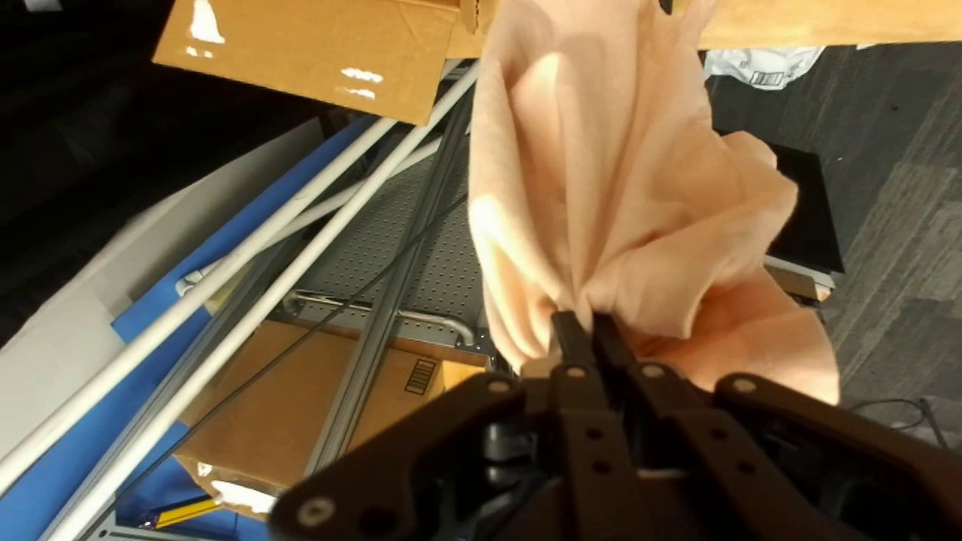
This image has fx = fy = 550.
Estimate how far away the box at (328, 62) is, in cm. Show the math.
True size: about 26.5 cm
Opposite edges: (155, 62), (443, 62)
Apparent size = 443 - 155 = 288 px
Depth = focal length * true size / apparent size = 550 * 26.5 / 288 = 50.6 cm
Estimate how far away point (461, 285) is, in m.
1.277
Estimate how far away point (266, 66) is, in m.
0.499
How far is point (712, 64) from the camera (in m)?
1.431
